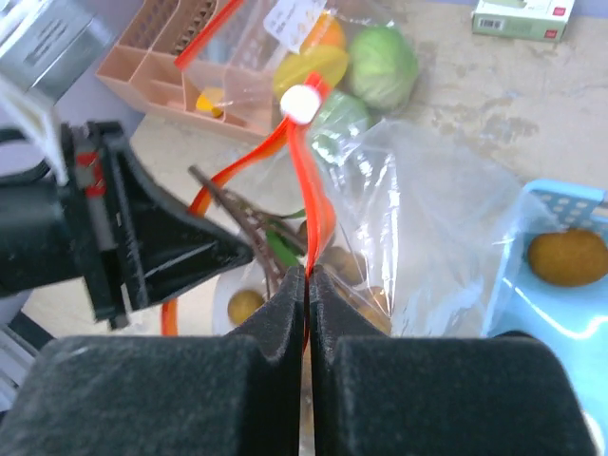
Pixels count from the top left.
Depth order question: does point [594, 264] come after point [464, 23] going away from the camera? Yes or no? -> no
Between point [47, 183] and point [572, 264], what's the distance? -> about 41.5 centimeters
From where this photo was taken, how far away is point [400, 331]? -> about 40.1 centimeters
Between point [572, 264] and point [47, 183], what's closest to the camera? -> point [47, 183]
